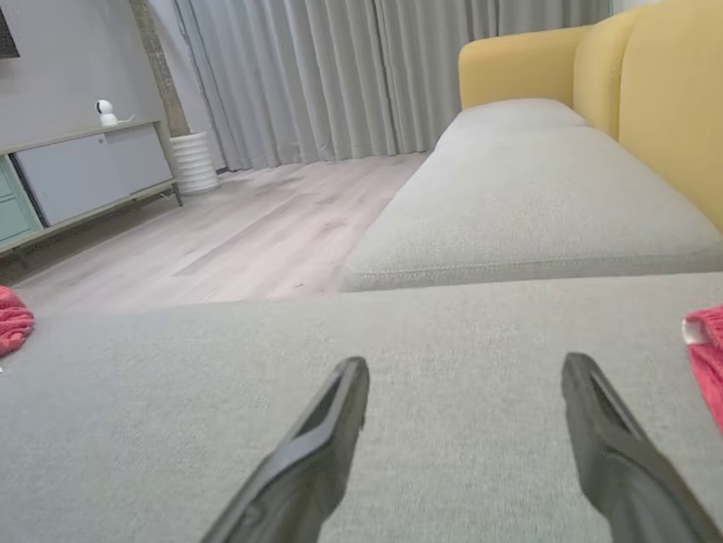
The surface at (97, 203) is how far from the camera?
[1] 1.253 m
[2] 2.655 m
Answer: 2
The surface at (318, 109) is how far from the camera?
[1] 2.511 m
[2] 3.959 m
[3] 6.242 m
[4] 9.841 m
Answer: 2
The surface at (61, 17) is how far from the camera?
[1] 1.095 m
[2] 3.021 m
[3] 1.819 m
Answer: 2
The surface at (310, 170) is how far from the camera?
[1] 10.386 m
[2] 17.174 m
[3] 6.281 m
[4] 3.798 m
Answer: 4
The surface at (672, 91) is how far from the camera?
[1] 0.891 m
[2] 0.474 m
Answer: 1
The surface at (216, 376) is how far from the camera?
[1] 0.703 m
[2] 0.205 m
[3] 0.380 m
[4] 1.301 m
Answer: 3
